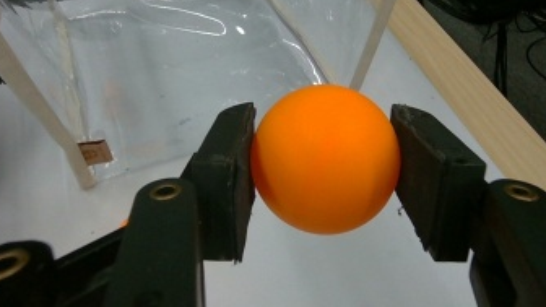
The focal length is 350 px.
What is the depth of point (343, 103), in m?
0.09
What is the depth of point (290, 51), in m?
0.39
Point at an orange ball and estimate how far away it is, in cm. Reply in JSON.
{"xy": [324, 148], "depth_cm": 8.5}
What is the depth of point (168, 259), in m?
0.05
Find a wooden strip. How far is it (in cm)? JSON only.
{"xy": [515, 147], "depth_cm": 37.9}
